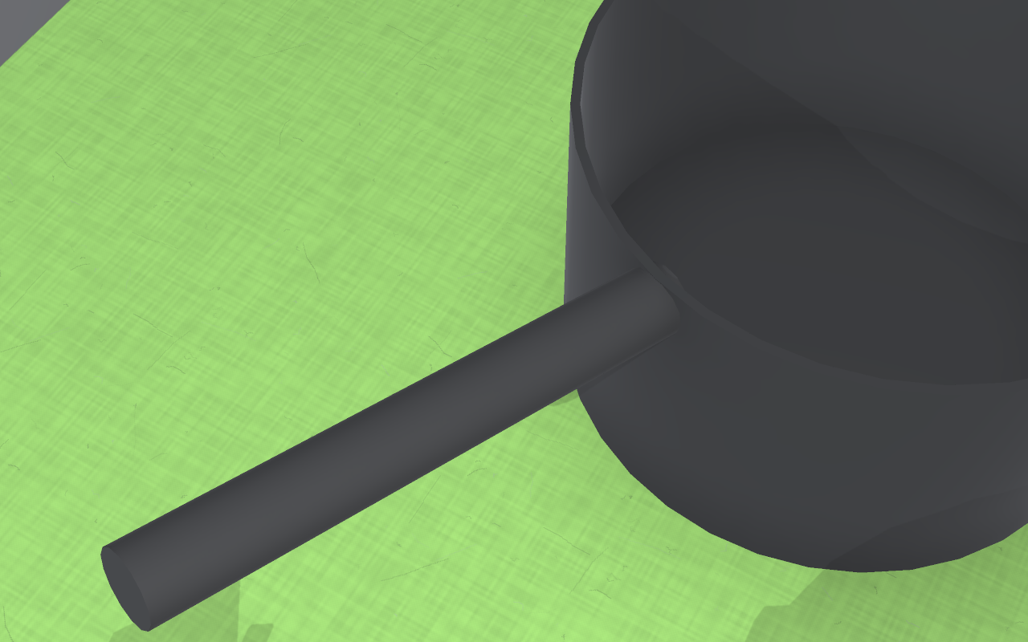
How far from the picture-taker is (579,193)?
47.1 cm

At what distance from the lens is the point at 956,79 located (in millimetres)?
580

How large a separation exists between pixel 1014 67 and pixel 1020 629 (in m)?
0.198

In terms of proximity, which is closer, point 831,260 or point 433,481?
point 433,481

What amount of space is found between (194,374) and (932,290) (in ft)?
0.875

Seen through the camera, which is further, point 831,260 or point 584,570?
point 831,260

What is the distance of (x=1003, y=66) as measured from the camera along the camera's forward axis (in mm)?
563

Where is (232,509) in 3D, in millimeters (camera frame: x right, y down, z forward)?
(-65, 44, 365)

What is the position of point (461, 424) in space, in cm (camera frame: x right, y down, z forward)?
(-1.3, 2.6, 39.7)

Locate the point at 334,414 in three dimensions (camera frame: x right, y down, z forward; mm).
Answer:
(-62, 32, 543)

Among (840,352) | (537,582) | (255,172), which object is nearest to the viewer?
(537,582)

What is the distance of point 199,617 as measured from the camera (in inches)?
19.67

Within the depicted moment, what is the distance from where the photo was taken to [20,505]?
20.51 inches

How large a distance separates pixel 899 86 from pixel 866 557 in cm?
19.0

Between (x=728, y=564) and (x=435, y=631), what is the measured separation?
0.321ft

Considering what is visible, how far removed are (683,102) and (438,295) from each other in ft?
0.383

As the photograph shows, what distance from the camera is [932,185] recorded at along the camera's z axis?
60.1 cm

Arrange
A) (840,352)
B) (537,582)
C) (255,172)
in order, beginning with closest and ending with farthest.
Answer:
(537,582), (840,352), (255,172)

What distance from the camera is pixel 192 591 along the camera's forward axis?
358 mm

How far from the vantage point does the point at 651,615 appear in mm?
503

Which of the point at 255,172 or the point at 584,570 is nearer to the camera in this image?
the point at 584,570

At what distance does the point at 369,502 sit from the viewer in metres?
0.387

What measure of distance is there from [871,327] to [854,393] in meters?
0.146
